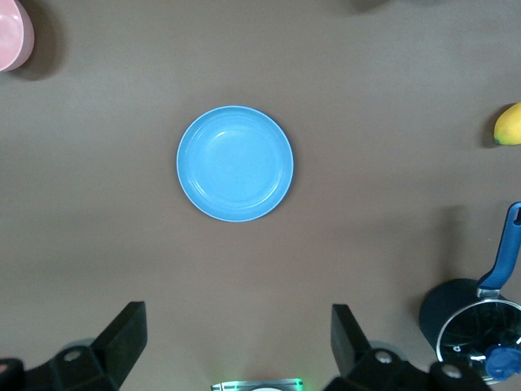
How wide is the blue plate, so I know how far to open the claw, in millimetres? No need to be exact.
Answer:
Around 201 mm.
